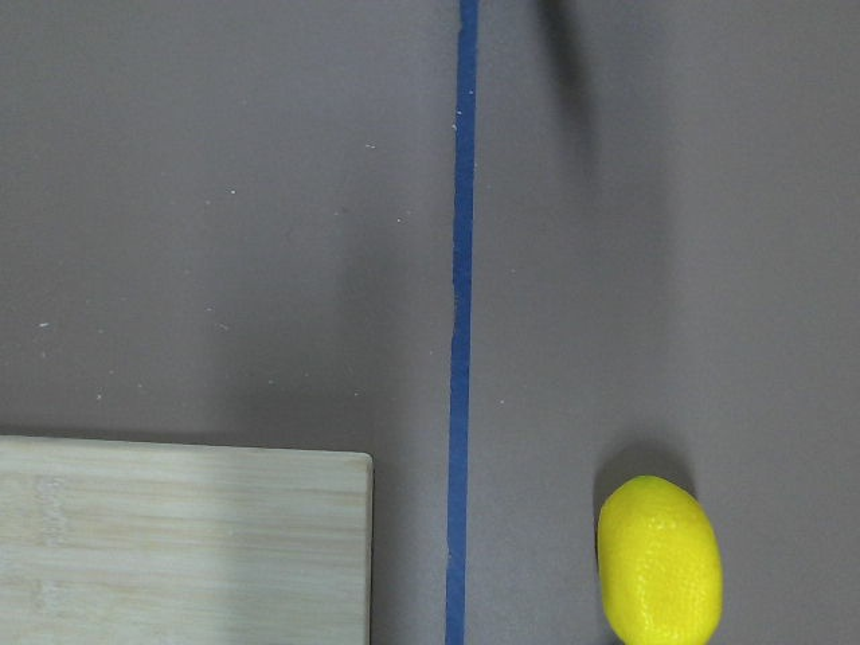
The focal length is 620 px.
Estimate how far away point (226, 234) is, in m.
0.336
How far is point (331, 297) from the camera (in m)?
0.331
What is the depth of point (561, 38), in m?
0.319
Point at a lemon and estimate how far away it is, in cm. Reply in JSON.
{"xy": [659, 551], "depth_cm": 27.3}
